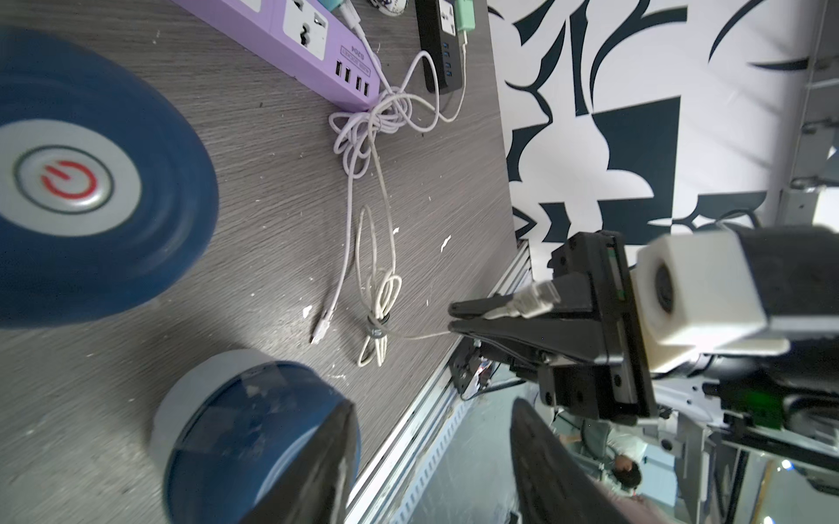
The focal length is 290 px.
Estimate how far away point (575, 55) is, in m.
0.554
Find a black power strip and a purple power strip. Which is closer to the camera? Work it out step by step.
Black power strip: at (438, 28), depth: about 37.0 cm
Purple power strip: at (307, 46), depth: about 22.3 cm
Compare the depths: 22.3 < 37.0
Answer: purple power strip
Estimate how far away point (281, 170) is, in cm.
24.2
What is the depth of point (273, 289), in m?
0.240
